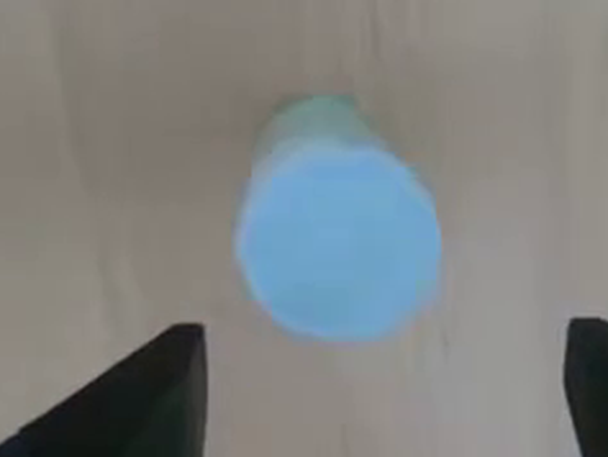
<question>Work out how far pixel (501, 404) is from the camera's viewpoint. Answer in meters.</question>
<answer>0.184 m</answer>
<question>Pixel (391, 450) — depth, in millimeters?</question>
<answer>187 mm</answer>
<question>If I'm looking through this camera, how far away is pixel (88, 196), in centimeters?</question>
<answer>16.9 cm</answer>
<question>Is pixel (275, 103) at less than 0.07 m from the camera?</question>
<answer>nope</answer>
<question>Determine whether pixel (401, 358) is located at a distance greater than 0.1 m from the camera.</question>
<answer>yep</answer>
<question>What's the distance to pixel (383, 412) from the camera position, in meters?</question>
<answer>0.184 m</answer>
